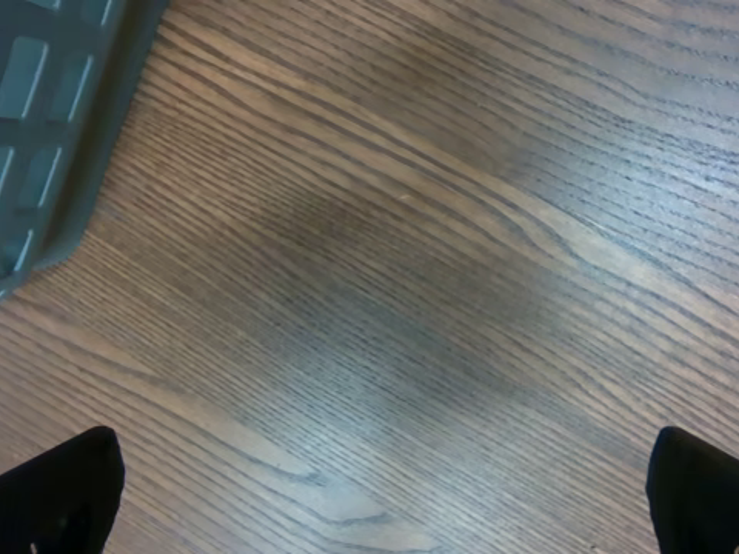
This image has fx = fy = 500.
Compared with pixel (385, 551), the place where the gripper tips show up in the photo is higher.
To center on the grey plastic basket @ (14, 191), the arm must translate left.
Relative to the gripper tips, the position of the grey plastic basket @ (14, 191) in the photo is higher.
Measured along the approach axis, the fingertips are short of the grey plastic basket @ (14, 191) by 10.5 cm.
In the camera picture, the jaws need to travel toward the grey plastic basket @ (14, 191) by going up.
